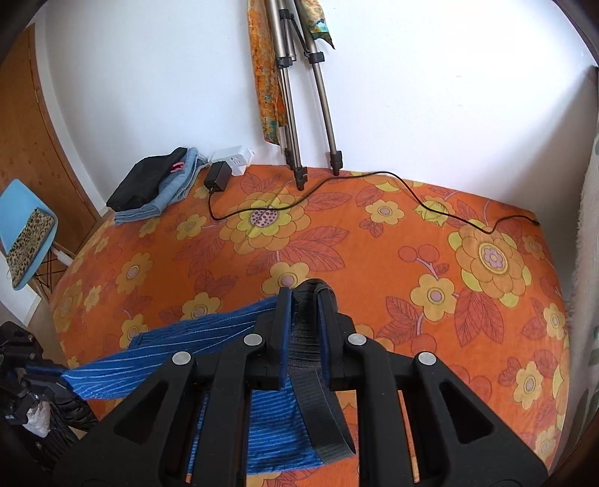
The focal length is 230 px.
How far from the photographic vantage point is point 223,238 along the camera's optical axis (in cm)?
38.8

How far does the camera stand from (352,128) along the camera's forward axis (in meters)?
0.41

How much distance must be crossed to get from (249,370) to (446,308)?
0.27 metres

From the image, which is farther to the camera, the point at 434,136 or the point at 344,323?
the point at 434,136

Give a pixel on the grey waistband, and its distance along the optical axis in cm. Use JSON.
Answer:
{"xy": [317, 404], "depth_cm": 9.3}

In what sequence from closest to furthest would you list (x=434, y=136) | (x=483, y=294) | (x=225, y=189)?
(x=483, y=294)
(x=434, y=136)
(x=225, y=189)

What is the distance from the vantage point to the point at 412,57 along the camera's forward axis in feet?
0.86

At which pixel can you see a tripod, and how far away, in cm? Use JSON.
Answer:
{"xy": [324, 99], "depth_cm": 36.0}

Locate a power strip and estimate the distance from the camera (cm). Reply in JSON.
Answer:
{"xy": [231, 159], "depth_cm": 48.8}

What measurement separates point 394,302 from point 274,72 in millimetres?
410

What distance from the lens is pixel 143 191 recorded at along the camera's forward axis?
0.42 m

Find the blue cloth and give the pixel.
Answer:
(167,355)

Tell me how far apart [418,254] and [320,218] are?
17.1 centimetres

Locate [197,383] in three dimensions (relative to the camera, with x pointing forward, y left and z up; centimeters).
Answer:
(6.0, 3.5, -4.9)

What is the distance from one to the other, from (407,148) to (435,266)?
0.24 meters

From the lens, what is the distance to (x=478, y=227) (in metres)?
0.32

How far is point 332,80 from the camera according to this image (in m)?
0.35

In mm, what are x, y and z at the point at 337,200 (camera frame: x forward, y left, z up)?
(415, -68, 66)

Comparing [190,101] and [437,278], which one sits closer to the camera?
[437,278]

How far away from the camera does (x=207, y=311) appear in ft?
0.95

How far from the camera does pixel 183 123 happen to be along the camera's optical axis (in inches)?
21.15
